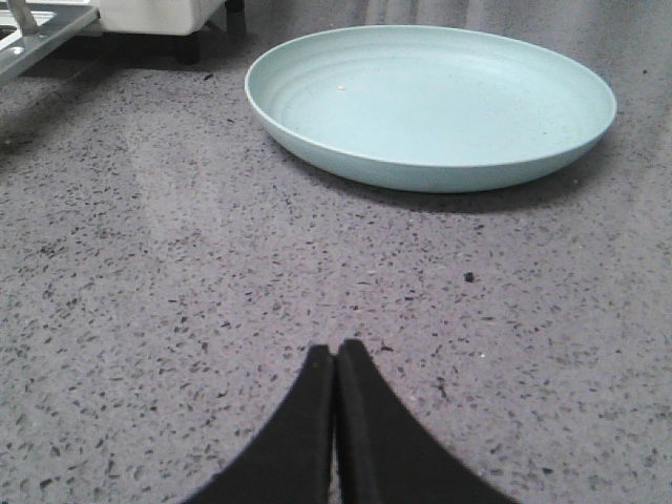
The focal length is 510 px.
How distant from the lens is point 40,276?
0.195 meters

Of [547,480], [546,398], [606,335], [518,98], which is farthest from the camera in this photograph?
[518,98]

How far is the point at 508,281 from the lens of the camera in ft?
0.651

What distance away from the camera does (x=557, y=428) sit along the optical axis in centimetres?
15.0

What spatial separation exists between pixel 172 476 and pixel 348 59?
29.3cm

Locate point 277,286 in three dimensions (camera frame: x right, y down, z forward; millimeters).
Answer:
(-24, 17, 194)

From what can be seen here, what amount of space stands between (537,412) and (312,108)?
0.217 metres

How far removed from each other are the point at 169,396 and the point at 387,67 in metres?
0.277

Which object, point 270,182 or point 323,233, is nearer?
point 323,233

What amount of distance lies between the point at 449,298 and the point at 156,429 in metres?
0.107

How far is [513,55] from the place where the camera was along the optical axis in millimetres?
342

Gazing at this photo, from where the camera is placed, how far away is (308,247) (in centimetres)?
21.3

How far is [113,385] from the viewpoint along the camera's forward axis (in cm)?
15.8

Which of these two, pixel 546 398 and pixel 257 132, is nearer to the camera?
pixel 546 398

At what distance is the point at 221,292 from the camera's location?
191 millimetres

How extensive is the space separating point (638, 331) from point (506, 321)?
0.045m

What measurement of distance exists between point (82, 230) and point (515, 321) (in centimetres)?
17.7

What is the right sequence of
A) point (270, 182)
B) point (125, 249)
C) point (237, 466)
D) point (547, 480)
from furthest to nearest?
point (270, 182) → point (125, 249) → point (547, 480) → point (237, 466)

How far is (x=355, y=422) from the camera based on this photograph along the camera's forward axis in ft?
0.266

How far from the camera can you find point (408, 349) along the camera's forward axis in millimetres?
171

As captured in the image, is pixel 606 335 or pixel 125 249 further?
pixel 125 249

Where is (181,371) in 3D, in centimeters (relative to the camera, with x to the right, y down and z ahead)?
(-5.0, 4.1, 16.3)

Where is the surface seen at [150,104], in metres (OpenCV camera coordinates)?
(-0.117, -0.084, 0.319)
